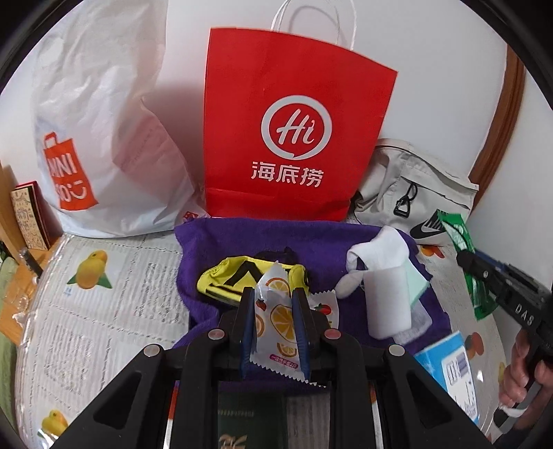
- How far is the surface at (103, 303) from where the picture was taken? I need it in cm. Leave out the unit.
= 19.0
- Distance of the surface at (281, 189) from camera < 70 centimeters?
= yes
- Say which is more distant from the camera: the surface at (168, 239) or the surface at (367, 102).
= surface at (168, 239)
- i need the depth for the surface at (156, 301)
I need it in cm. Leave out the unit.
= 21.3
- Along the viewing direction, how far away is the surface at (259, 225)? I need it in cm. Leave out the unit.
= 28.0
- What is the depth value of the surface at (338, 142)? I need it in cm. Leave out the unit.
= 24.2
